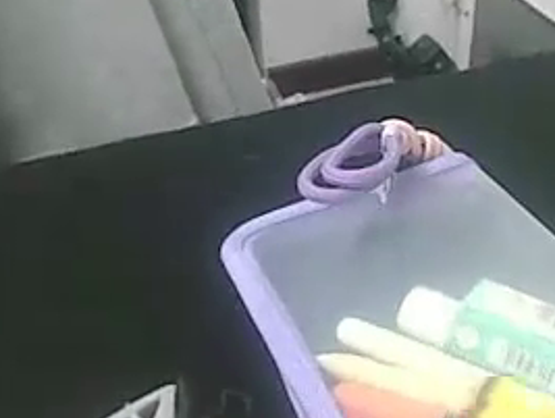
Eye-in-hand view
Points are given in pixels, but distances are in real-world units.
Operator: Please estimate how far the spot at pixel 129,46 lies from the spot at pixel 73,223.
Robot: 14.8 cm
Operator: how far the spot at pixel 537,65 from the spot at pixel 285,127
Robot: 15.9 cm
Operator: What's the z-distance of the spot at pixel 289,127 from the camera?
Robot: 52.6 cm
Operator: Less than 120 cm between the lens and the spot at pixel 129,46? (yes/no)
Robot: Yes
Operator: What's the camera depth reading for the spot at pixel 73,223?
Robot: 46.9 cm
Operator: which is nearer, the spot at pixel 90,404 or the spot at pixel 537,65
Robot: The spot at pixel 90,404
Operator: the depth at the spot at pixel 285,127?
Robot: 52.7 cm
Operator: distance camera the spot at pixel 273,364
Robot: 37.6 cm
